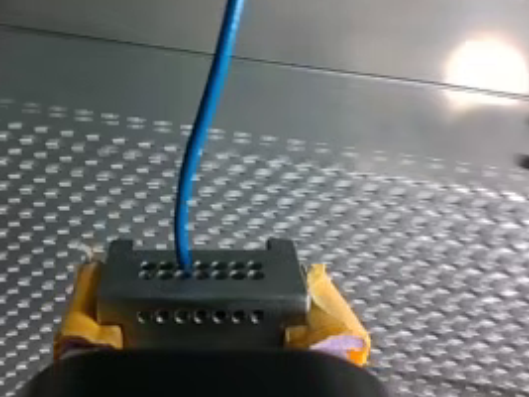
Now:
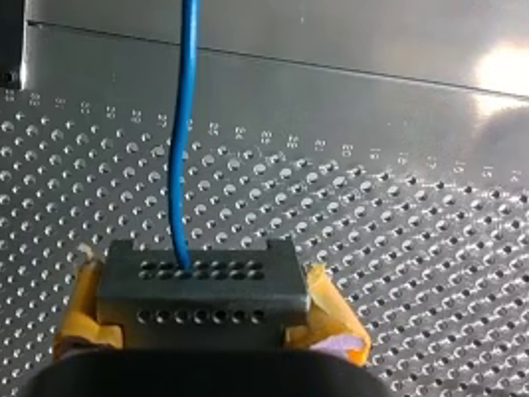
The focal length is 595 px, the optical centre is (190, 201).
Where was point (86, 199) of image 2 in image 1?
[38, 200]
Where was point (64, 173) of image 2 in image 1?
[15, 175]
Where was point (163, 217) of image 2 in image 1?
[117, 217]
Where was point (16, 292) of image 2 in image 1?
out of view
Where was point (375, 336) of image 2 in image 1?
hidden
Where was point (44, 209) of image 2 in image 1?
out of view
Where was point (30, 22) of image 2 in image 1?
out of view
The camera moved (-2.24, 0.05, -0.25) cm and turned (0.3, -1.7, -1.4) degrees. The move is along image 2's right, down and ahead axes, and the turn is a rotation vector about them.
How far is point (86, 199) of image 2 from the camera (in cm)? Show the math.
In image 1: (38, 200)
Lens distortion: small
Corrected for the turn = (38, 200) rotated by (-0.3, 1.7, 1.4) degrees = (57, 200)
Parallax in x = 57 - 86 = -29 px
Pixels from centre = 57 - 190 = -133 px
Depth = (focal length × move right - pixels from centre × move ahead) / parallax = (595 × (-2.24) - (-133) × (-0.25)) / (-29) = (-1332.8 - 33.25) / (-29) = -1366.05 / (-29) = 47.1 cm
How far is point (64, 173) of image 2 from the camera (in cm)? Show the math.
In image 1: (15, 175)
Lens distortion: small
Corrected for the turn = (15, 175) rotated by (-0.3, 1.7, 1.4) degrees = (35, 174)
Parallax in x = 35 - 64 = -29 px
Pixels from centre = 35 - 190 = -155 px
Depth = (focal length × move right - pixels from centre × move ahead) / parallax = (595 × (-2.24) - (-155) × (-0.25)) / (-29) = (-1332.8 - 38.75) / (-29) = -1371.55 / (-29) = 47.3 cm
